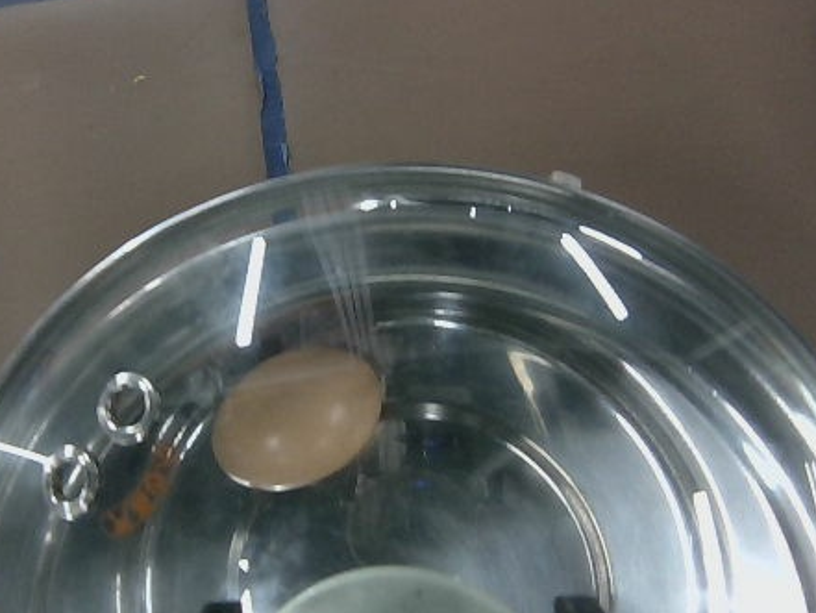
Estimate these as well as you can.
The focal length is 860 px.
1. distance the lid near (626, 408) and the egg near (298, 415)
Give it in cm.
10.0
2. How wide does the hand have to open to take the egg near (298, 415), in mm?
58
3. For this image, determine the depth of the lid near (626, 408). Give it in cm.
25.7
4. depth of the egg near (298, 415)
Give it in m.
0.273
